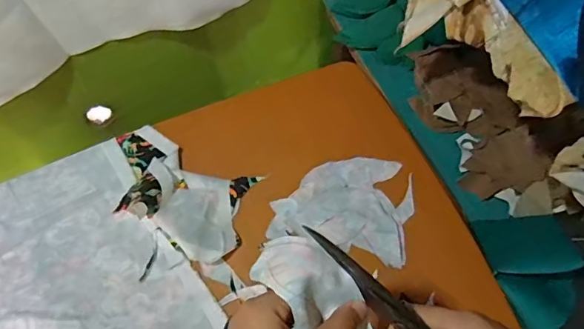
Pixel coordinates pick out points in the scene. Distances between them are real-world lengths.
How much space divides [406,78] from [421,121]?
3.21 inches

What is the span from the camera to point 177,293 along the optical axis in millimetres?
551

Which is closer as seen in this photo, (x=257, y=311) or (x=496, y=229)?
(x=257, y=311)

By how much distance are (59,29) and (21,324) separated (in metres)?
0.475

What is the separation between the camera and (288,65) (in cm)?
107.2

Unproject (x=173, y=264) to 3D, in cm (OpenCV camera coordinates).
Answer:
(-14.6, 12.4, 56.9)

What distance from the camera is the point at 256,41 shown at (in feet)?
3.292

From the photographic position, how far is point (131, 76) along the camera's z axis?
3.069 feet

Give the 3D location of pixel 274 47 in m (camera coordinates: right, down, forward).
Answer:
(-0.039, -0.262, 1.028)

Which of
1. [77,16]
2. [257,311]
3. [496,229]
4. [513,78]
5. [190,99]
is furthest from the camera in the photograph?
[190,99]

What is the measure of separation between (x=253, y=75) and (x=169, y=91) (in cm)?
19.5

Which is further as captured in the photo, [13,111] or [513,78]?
[13,111]

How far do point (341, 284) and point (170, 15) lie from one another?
638 millimetres

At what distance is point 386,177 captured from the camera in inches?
23.72

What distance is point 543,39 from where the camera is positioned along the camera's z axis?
0.450 meters

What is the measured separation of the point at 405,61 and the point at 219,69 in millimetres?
439

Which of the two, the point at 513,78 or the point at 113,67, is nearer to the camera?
the point at 513,78

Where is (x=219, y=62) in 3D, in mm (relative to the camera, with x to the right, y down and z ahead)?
(-161, -224, 1014)

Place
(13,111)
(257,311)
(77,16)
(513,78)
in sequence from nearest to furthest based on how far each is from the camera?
(257,311) < (513,78) < (77,16) < (13,111)

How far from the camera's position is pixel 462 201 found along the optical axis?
2.246ft

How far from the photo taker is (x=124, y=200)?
598mm

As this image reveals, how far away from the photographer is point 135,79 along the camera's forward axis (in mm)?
945

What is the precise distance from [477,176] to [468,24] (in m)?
0.248
